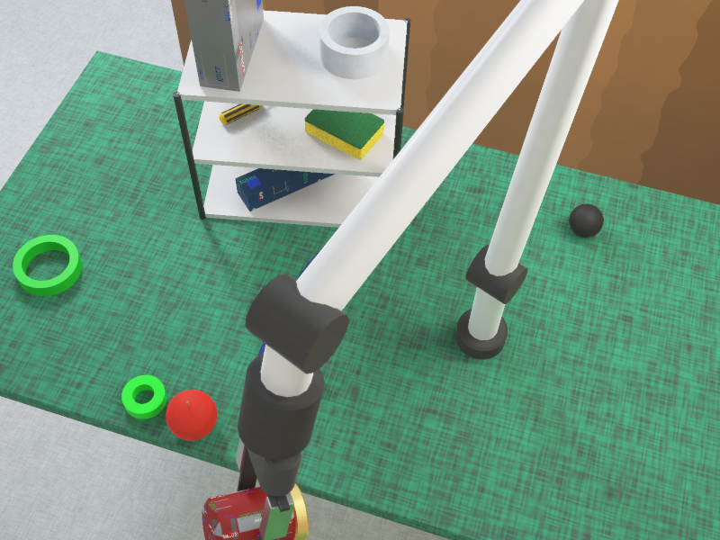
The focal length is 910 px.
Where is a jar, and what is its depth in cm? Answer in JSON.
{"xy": [247, 516], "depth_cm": 93.7}
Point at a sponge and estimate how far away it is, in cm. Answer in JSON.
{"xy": [346, 130], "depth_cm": 141.2}
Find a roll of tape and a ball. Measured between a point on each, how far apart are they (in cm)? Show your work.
Roll of tape: at (40, 247), depth ~ 148.9 cm
Ball: at (586, 220), depth ~ 149.0 cm
Gap in the image plane ~ 89.6 cm
Depth gap = 149.0 - 148.9 = 0.1 cm
Straight-line distance = sqrt(gap in the image plane**2 + depth gap**2) = sqrt(89.6**2 + 0.1**2) = 89.6 cm
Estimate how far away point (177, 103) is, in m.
1.306
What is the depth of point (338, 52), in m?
1.284
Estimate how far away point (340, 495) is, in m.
1.279
